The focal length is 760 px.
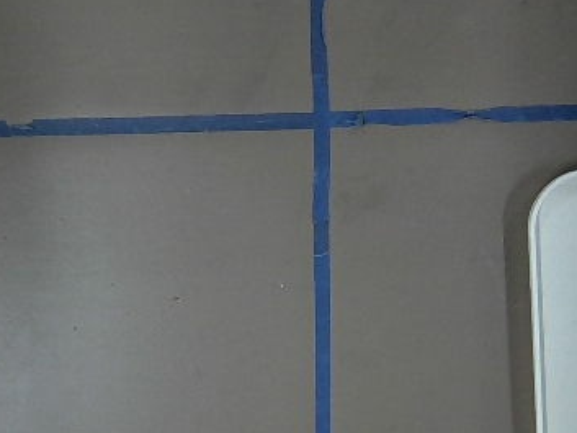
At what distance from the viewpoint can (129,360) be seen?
0.482m

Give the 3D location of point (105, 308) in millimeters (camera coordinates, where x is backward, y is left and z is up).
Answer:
(-476, 116, -58)

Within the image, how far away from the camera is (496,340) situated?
49.7cm

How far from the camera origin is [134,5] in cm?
45.1

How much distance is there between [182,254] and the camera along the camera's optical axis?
47.5 centimetres

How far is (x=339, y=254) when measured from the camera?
0.481 metres

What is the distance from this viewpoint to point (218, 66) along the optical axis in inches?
18.10

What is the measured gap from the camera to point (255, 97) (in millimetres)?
464

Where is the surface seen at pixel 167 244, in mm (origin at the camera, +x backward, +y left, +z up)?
(-473, 76, -17)

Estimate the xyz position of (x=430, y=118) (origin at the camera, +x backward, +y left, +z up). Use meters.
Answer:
(-0.473, -0.087, 0.060)

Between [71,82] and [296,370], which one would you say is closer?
[71,82]

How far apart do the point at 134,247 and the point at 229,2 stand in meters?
0.159

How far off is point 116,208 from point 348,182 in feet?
0.474

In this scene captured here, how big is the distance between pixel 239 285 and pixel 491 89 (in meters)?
0.197

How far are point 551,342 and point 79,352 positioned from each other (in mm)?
306

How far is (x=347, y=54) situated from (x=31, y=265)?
23.3 cm

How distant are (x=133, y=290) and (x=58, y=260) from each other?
0.050 metres

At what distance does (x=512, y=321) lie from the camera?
1.626 ft

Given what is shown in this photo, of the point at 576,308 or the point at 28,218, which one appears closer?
the point at 28,218

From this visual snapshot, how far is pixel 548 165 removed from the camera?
0.482 meters

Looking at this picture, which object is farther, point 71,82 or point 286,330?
point 286,330
